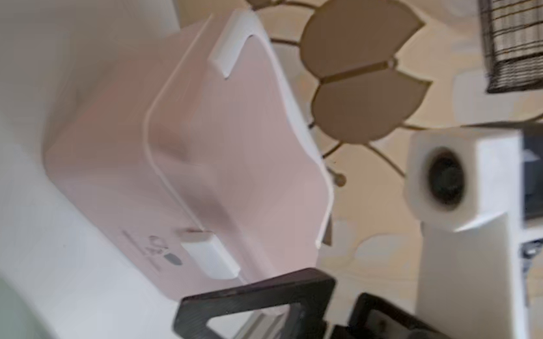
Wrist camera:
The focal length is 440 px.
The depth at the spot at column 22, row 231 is 322 mm.
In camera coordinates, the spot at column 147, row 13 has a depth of 470 mm.
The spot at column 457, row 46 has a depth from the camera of 465 mm.
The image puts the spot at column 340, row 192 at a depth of 571 mm.
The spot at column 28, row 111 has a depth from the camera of 342 mm.
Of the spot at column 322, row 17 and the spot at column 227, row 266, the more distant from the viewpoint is the spot at column 322, row 17.
